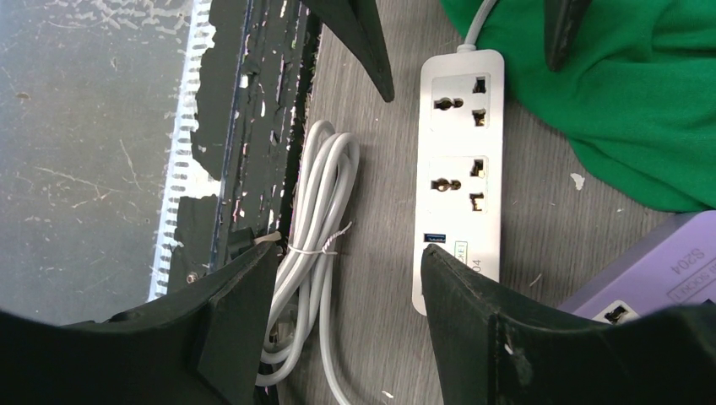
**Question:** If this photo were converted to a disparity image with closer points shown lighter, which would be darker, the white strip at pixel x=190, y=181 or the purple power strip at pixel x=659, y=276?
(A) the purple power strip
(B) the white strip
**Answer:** (B) the white strip

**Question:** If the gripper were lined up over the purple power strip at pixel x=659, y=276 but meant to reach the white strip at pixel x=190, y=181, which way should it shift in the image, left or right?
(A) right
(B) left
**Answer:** (B) left

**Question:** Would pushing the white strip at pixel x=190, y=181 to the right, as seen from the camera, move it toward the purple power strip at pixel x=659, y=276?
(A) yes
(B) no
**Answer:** (A) yes

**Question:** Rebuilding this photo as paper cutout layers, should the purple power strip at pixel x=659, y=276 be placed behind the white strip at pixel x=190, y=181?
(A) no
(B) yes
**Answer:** (A) no

